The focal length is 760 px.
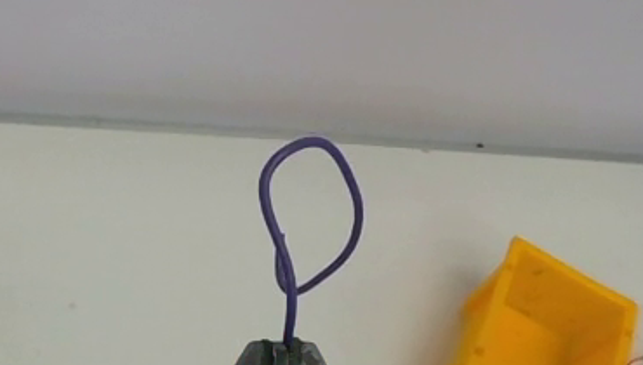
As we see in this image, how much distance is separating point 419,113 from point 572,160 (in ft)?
0.65

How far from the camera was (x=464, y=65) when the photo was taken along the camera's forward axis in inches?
28.23

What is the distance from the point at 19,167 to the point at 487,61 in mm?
429

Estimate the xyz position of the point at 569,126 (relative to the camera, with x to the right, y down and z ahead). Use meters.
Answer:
(0.258, -0.058, 0.816)

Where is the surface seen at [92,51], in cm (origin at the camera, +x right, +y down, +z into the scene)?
(-19.2, -10.7, 63.2)

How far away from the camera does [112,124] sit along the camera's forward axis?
690mm

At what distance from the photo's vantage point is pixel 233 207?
67.0cm

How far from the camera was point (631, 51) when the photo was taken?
0.74m

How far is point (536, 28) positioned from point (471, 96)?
91 mm

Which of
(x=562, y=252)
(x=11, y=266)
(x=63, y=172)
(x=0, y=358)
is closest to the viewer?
(x=0, y=358)

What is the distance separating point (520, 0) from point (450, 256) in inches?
9.14

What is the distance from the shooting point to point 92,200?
2.070 feet

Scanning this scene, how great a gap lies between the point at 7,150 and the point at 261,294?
250 mm

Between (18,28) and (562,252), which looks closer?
(18,28)

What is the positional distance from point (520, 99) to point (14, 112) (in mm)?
481

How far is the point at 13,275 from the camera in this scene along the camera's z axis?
57.0 centimetres

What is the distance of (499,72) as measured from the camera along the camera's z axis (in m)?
0.73

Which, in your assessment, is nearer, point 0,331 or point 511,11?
point 0,331

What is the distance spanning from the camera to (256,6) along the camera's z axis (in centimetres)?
62.5

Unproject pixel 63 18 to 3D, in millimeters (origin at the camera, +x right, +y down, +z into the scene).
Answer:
(-206, -128, 602)

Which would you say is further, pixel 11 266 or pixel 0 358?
pixel 11 266

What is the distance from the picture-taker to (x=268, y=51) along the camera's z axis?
0.66 m

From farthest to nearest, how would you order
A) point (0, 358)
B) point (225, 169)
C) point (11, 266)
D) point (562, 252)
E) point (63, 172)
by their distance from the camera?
1. point (562, 252)
2. point (225, 169)
3. point (63, 172)
4. point (11, 266)
5. point (0, 358)
